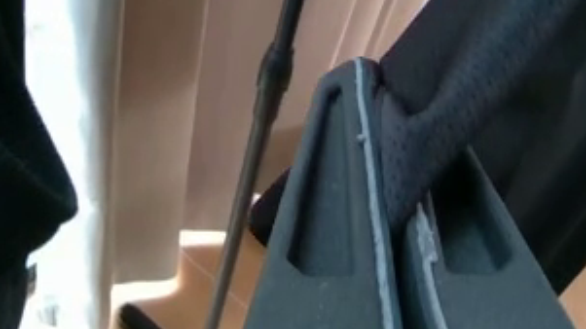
The distance separating the surface at column 57, row 80 and the surface at column 176, row 78 is roughly 217 mm.
The surface at column 148, row 178 sits 1021 mm from the camera.
Compared with the surface at column 168, row 82, the surface at column 207, row 246 is farther from the lens by 549 mm.
Along the camera's viewing axis, the surface at column 345, row 39 is 1209 mm out.
From the look of it, the surface at column 176, row 78 is 885 mm from the camera.
From the lens, the surface at column 182, row 285 is about 1347 mm away.
From the look of it, the surface at column 57, row 80 is 691 mm from the camera.
